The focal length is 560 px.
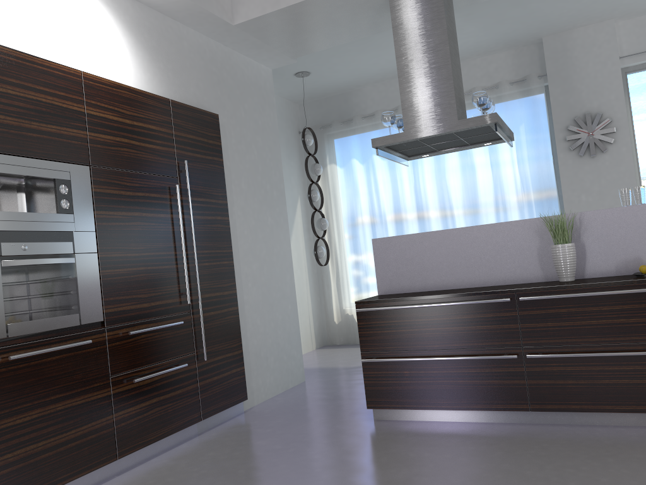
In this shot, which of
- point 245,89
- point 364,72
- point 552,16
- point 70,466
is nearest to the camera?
point 70,466

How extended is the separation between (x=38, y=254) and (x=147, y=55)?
180 cm

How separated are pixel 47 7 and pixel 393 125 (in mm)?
2658

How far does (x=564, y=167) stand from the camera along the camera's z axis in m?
6.44

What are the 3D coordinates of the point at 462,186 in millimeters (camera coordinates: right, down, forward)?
(1747, -698, 6993)

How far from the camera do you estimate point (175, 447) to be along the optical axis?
386cm

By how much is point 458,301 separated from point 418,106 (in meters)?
1.58

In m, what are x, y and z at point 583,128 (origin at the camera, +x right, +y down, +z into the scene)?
(2.94, -1.28, 6.30)

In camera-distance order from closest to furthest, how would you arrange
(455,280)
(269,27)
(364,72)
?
1. (455,280)
2. (269,27)
3. (364,72)

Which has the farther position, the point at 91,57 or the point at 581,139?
the point at 581,139

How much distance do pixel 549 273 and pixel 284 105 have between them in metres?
4.90

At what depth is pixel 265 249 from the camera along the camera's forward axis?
207 inches

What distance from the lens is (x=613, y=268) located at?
3.68m

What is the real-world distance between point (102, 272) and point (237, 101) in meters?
2.31

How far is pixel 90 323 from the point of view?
3.32 m

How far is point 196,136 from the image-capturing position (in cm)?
443

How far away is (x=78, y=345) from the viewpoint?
3170 mm

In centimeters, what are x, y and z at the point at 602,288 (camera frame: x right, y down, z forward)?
(164, 27, 329)

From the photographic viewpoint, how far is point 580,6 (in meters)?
5.78

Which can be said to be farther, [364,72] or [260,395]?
[364,72]

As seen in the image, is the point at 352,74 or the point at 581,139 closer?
the point at 581,139

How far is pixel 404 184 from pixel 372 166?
524 mm

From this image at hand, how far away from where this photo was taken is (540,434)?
3302 mm
